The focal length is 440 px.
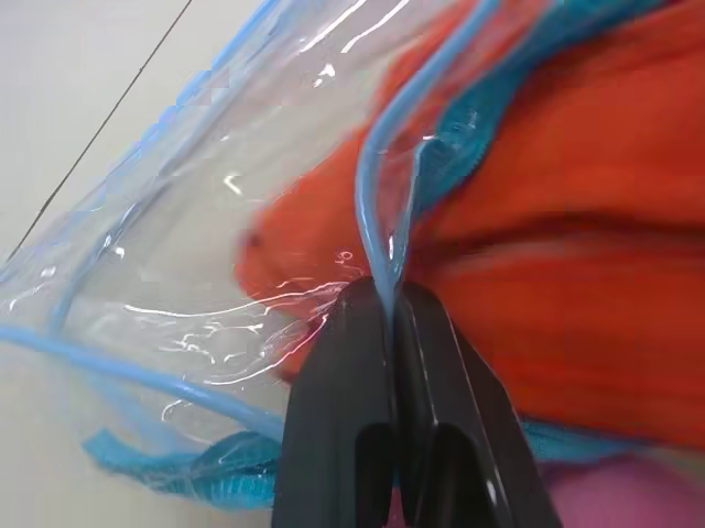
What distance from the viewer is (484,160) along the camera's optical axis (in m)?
0.095

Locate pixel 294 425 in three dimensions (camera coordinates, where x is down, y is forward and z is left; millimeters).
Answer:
(22, 59, 8)

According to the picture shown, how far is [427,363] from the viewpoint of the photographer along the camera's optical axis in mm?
66

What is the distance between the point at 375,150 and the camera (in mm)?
95

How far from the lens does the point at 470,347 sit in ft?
0.232

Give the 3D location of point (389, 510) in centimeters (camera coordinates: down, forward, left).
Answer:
(3.7, 6.4, -0.5)

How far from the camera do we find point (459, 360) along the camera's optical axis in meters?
0.068

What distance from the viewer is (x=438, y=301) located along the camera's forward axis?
79 mm

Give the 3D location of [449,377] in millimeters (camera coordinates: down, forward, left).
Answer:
(17, 65, -14)

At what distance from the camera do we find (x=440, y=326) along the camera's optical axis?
0.073 metres

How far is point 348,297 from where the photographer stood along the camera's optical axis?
7.6cm

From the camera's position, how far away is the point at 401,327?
7.6cm
